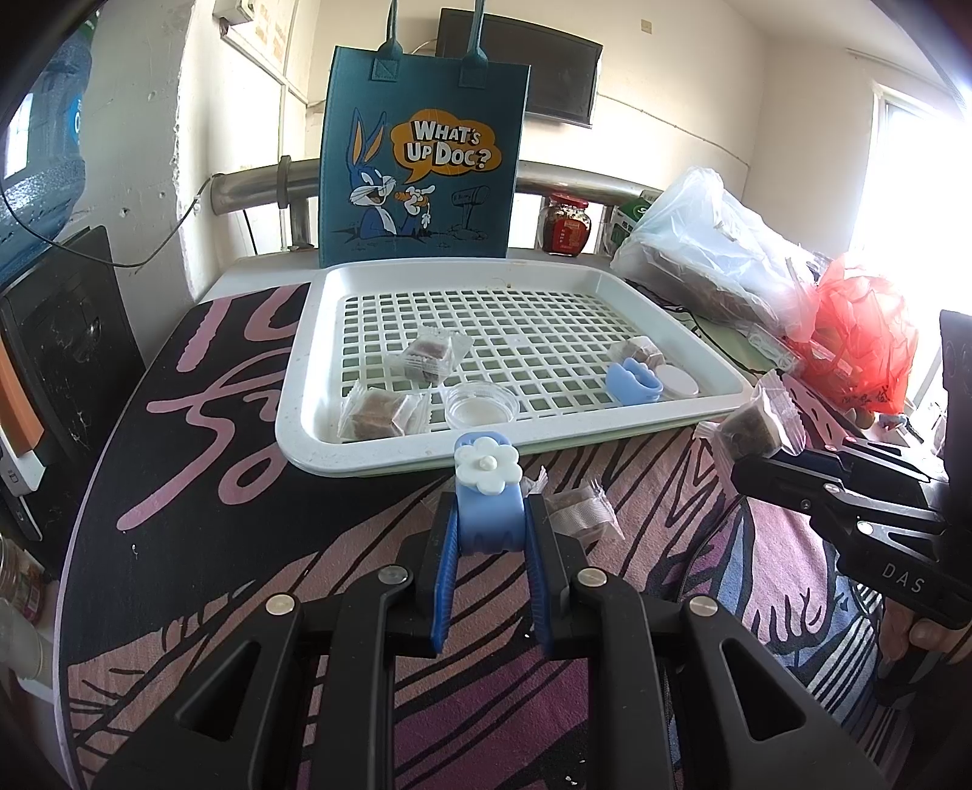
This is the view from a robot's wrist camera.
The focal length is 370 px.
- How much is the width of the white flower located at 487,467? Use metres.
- about 0.020 m
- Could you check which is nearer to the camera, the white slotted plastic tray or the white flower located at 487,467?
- the white flower
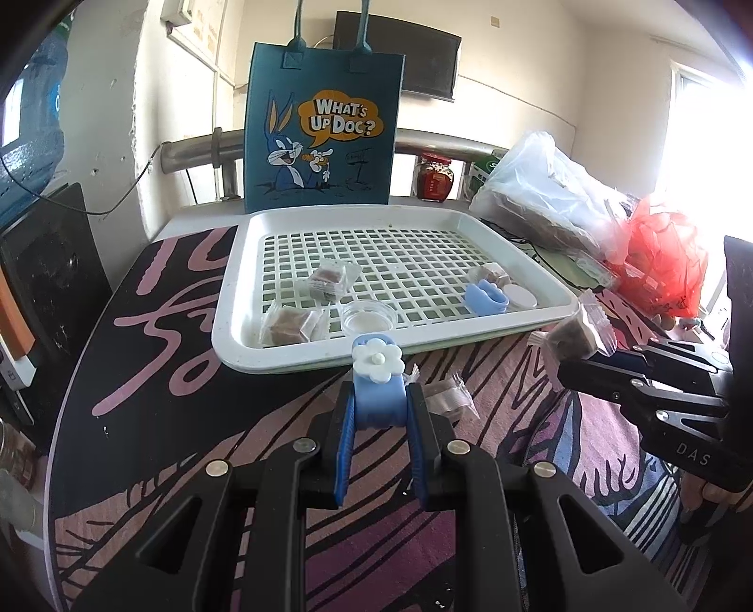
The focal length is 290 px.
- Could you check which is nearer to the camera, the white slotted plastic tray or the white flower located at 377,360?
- the white flower
